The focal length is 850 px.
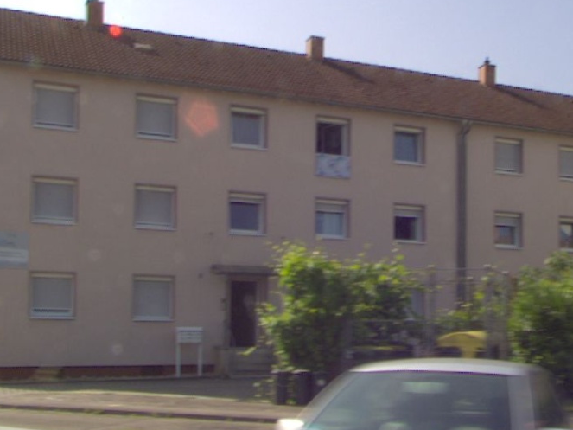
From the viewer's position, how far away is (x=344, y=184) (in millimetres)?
28314

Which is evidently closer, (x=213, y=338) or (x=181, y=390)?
(x=181, y=390)

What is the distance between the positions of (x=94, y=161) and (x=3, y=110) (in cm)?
274

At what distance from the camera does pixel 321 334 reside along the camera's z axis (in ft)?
57.9

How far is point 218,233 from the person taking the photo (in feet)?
87.7

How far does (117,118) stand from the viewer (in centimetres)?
2612

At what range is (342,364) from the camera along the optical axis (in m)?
17.5

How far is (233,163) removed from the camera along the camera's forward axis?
27144 millimetres

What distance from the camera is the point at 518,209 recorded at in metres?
30.5

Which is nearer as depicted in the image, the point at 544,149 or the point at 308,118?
the point at 308,118

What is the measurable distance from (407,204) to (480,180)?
315 centimetres

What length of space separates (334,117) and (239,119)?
3.14 metres

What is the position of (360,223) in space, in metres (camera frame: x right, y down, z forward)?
(2.53, 0.29, 28.33)

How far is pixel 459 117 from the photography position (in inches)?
1180

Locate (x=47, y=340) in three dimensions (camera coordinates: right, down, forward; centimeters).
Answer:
(-674, 347, 2481)

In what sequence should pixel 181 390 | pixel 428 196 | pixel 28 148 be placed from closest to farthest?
pixel 181 390
pixel 28 148
pixel 428 196

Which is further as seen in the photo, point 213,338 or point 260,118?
point 260,118

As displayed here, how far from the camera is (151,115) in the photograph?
1053 inches

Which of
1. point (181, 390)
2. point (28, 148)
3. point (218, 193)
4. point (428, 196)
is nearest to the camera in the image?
point (181, 390)

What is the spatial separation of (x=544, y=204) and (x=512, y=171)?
1.70 metres

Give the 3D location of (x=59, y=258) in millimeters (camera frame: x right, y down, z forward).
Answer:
(-6446, 1240, 25163)

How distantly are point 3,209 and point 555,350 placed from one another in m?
16.0

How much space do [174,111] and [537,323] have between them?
1454cm
